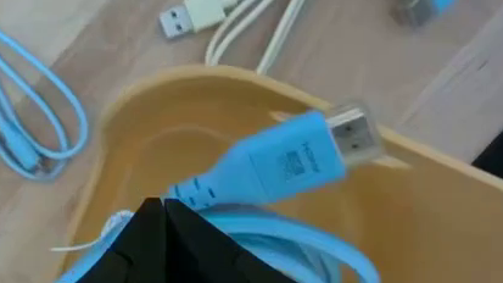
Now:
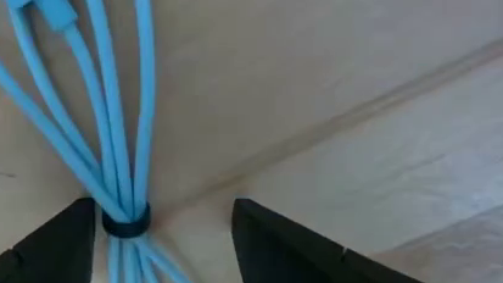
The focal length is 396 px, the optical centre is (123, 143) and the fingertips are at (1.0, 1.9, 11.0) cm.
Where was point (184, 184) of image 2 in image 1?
out of view
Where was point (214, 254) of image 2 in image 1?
[20, 20]
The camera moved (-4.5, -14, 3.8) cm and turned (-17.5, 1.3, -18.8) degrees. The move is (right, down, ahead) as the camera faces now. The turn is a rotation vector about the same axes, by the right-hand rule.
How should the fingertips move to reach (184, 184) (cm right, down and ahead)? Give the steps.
Same point in image 1: out of view, so can't triangulate
Depth ≈ 9.4 cm
Right of the camera = (x - centre x) × depth / focal length = (184 - 123) × 9.4 / 396 = 1.4 cm
Down from the camera = (y - centre y) × depth / focal length = (184 - 143) × 9.4 / 396 = 1.0 cm
From the fingertips = (right, down, depth) - fingertips = (1.4, 1.0, 9.4) - (1.0, 1.9, 11.0) = (0.4, -0.9, -1.6) cm
Between the fingers? maybe
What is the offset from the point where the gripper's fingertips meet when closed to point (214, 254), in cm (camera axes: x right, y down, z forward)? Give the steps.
Same point in image 1: (20, 20)
Lens distortion: small
Without the rotation = (20, 20) rotated by (17.5, -1.3, 18.8) degrees = (67, -167)
Disparity in y = -167 - 254 = -421 px
Pixels from centre = -167 - 143 = -310 px
Depth = (focal length × move down - pixels from centre × move ahead) / disparity = (396 × (-14) - (-310) × 3.8) / (-421) = (-5544 - (-1178)) / (-421) = -4366 / (-421) = 10.4 cm
Right of the camera = (x - centre x) × depth / focal length = (214 - 123) × 10.4 / 396 = 2.4 cm
Down from the camera = (y - centre y) × depth / focal length = (254 - 143) × 10.4 / 396 = 2.9 cm
From the fingertips = (right, down, depth) - fingertips = (2.4, 2.9, 10.4) - (1.0, 1.9, 11.0) = (1.4, 1.0, -0.6) cm
Between the fingers? yes
